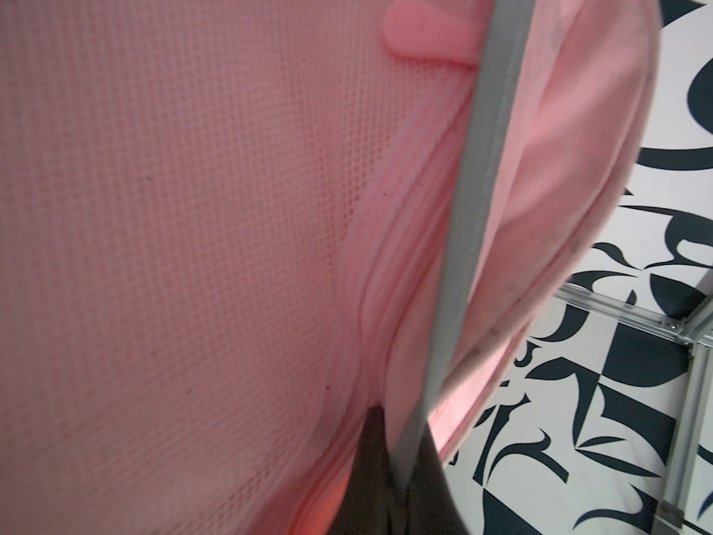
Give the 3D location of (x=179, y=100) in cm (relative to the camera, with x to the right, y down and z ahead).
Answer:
(-3.9, -3.5, 7.0)

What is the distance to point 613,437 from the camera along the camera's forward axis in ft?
1.85

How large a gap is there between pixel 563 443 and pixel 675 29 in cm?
68.5

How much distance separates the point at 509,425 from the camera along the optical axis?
0.67m

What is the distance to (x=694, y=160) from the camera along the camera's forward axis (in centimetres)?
32.5

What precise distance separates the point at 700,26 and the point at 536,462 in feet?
2.35

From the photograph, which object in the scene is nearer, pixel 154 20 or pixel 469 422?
pixel 154 20

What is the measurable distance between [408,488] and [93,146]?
96 millimetres

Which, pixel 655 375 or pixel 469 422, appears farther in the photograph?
pixel 655 375

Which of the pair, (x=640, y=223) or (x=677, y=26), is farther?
(x=640, y=223)

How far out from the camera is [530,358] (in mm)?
704

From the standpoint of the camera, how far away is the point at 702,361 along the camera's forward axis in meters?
0.53

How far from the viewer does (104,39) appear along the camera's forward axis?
66 millimetres

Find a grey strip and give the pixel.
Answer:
(477, 232)

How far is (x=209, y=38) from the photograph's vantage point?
6.9 cm

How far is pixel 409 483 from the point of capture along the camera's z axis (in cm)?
6.8

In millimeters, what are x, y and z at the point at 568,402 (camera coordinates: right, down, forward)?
(478, 284, 628)

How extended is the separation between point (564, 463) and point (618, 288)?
37.2 centimetres
